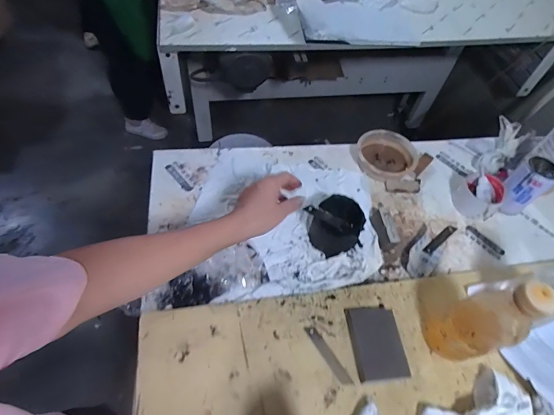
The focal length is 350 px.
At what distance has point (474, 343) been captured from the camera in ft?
1.485

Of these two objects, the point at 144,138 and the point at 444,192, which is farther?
the point at 144,138

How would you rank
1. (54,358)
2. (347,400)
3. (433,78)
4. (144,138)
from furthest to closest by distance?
(144,138)
(433,78)
(54,358)
(347,400)

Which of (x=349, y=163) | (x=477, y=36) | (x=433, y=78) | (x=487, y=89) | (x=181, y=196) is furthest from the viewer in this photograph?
(x=433, y=78)

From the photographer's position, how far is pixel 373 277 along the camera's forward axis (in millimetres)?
620

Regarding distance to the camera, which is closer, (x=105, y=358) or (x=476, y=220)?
(x=476, y=220)

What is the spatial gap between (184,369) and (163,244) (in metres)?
0.200

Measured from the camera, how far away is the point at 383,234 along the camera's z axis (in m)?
0.641

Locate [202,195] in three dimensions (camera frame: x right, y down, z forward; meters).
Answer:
(-0.145, -0.024, 0.688)

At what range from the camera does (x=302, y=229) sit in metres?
0.657

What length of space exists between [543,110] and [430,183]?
30.98 inches

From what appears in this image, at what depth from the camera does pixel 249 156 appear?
2.487 feet

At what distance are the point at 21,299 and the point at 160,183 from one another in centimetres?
43.5

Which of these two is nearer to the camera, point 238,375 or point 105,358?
point 238,375

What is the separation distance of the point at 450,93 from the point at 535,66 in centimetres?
49.0

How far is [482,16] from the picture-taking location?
1157 mm

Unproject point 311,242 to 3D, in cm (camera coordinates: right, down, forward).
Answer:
(6.2, 6.4, 64.2)

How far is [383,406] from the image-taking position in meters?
0.498

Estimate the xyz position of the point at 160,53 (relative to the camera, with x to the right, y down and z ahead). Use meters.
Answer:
(-0.331, -0.437, 1.000)

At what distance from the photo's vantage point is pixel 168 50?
977 millimetres

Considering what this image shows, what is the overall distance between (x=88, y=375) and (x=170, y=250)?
3.696 feet

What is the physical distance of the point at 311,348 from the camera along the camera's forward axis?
0.536 m

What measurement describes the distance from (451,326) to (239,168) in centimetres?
48.1
